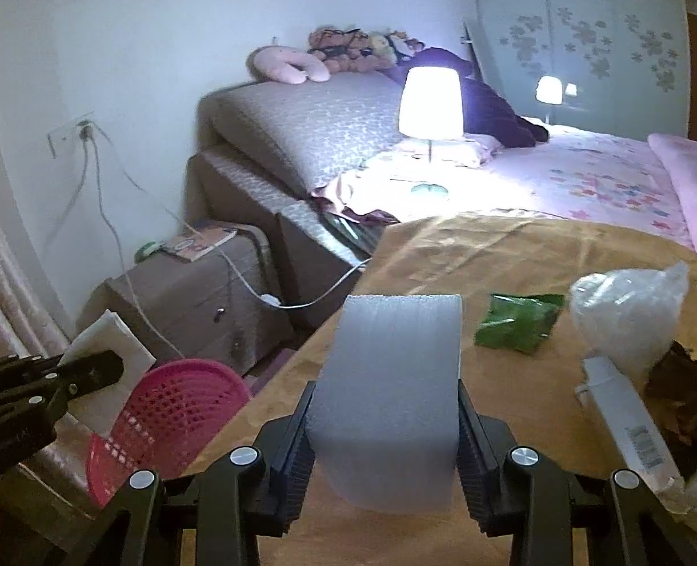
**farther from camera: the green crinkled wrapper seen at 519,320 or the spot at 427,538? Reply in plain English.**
The farther one is the green crinkled wrapper seen at 519,320.

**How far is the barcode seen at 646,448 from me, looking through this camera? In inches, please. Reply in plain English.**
About 4.5 inches.

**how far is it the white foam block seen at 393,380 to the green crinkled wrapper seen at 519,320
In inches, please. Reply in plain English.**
They're about 6.6 inches apart.

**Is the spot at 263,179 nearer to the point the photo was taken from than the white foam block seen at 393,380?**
No.

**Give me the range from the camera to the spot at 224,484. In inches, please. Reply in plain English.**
2.6 inches, roughly.

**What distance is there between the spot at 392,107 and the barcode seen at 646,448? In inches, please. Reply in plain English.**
They're about 61.4 inches apart.

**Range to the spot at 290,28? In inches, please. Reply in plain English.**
Depth: 50.3 inches.

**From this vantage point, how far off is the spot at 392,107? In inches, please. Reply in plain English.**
Estimated at 55.6 inches.

